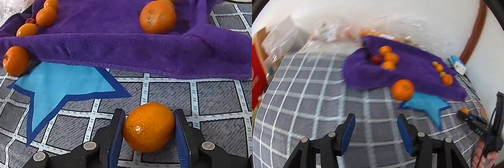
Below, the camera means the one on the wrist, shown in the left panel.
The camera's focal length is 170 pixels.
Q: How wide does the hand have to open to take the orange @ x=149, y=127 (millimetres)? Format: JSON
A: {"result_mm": 35}
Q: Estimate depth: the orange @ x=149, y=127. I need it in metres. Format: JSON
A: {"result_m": 0.099}
